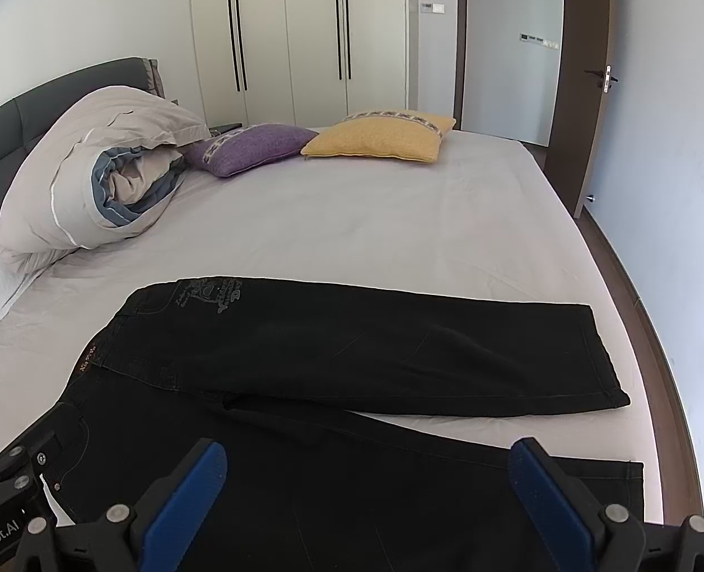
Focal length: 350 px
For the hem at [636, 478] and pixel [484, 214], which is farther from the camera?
Pixel [484, 214].

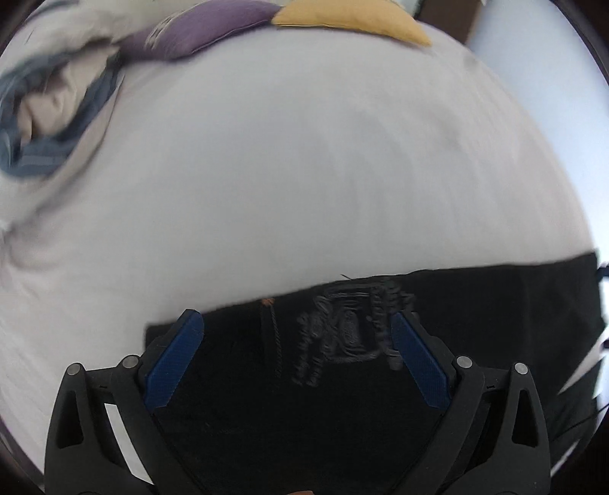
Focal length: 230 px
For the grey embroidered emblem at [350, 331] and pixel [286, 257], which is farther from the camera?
Pixel [286, 257].

